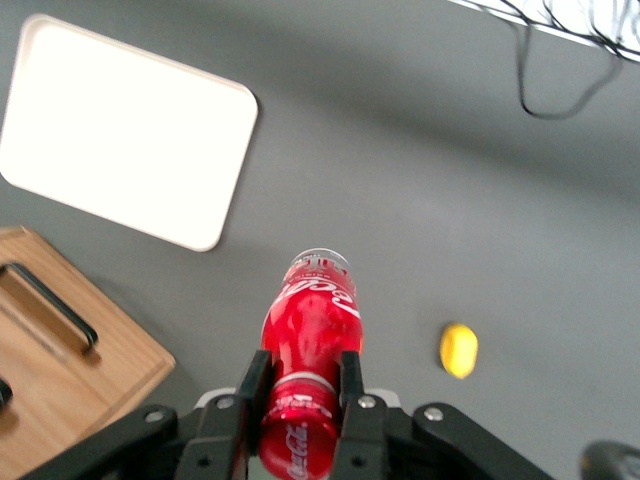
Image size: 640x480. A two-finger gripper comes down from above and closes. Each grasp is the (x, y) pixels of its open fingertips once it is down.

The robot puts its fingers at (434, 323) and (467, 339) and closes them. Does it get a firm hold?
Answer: No

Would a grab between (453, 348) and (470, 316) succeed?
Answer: No

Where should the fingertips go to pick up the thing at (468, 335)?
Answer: [[436, 360], [476, 331]]

